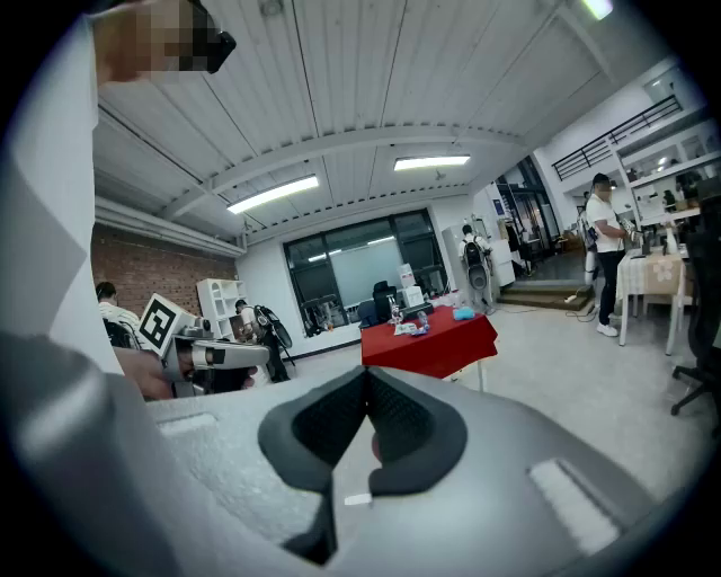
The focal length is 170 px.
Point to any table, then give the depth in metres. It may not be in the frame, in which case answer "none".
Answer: 430,339, 0.9 m
